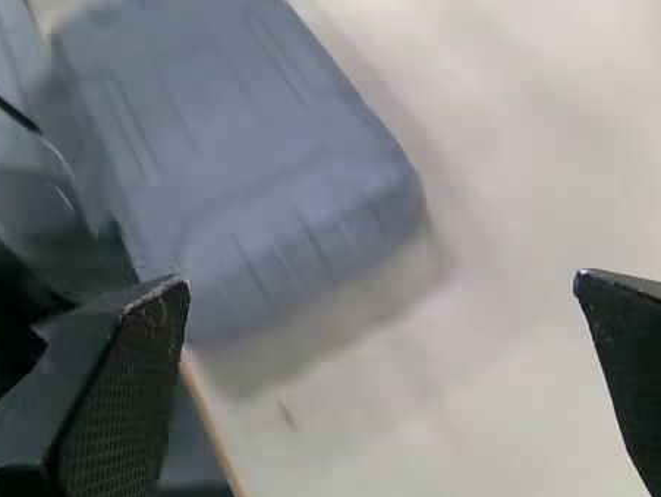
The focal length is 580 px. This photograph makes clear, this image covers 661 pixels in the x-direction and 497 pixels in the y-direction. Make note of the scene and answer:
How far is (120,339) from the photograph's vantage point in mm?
71

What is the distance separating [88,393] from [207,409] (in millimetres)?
196

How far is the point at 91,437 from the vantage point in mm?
63

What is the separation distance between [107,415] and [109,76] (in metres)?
0.258

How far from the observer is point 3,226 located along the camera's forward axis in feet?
1.283

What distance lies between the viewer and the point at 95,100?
283 mm

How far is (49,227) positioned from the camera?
41.2 cm

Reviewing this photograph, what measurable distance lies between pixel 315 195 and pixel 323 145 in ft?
0.076

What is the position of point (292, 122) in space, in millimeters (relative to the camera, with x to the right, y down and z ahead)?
(-16, -53, 241)

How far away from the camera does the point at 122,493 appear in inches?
2.73

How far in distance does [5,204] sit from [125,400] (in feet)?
1.263

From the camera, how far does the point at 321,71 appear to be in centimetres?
25.2

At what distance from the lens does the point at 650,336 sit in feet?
0.259

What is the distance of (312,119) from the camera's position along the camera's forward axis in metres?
0.239

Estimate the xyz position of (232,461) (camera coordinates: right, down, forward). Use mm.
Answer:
(-41, 89, 241)

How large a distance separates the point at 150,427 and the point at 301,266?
0.494 ft

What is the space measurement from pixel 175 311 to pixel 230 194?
0.139m

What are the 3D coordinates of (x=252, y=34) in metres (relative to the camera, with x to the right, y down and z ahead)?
(-0.037, -0.101, 0.271)
